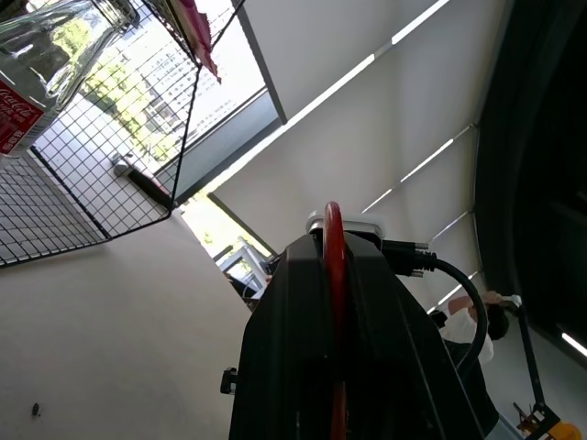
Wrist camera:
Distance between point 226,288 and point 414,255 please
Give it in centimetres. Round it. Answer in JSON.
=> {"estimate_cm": 50}
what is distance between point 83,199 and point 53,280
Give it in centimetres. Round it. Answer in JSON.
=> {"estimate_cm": 17}
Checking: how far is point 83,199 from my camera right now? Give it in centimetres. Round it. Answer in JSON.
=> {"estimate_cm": 41}
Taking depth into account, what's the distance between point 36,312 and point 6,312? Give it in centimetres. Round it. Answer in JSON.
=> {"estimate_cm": 2}
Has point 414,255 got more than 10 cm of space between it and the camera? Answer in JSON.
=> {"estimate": true}
